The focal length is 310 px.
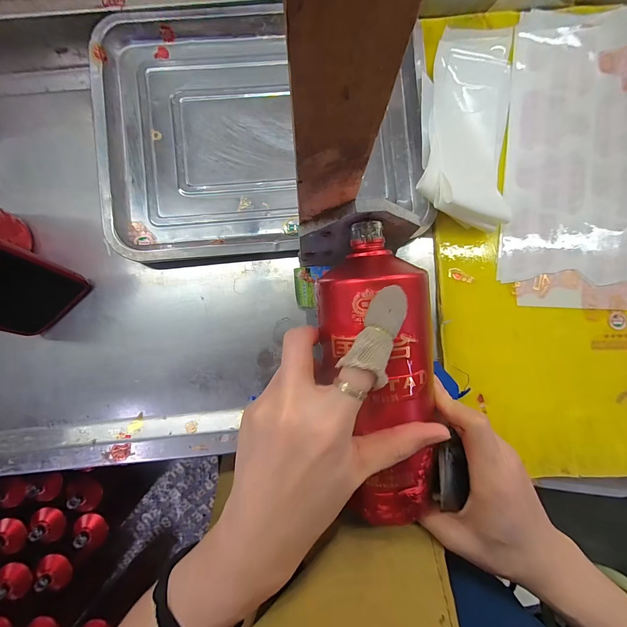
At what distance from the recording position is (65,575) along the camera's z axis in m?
0.714

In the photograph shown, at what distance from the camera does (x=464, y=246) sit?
0.342m

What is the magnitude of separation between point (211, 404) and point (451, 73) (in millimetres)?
452

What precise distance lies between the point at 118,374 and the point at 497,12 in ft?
1.929

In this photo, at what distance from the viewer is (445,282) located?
33.7 cm

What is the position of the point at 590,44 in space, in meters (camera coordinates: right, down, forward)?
(0.314, -0.305, 0.350)

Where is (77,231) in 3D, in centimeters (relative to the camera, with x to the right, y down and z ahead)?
(-26.3, -9.2, 34.1)

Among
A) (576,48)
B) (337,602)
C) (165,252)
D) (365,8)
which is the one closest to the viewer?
(365,8)

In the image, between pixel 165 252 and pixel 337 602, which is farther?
pixel 165 252

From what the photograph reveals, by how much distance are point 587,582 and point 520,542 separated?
0.239 feet

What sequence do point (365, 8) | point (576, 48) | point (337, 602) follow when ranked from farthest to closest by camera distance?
point (576, 48)
point (337, 602)
point (365, 8)

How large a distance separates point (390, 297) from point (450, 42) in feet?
1.191

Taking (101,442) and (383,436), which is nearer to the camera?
(383,436)

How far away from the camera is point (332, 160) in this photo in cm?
16.0

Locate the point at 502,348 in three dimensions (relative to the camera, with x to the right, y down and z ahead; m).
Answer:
(0.199, 0.036, 0.329)

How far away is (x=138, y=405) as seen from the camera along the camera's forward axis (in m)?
0.326

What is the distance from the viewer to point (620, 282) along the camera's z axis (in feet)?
1.103

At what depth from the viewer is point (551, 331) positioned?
33.3cm

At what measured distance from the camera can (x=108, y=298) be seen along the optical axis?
332 millimetres

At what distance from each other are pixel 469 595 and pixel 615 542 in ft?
4.534

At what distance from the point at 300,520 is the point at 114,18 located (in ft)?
1.583

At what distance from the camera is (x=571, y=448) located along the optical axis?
32.1 cm

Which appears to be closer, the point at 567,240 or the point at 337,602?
the point at 337,602
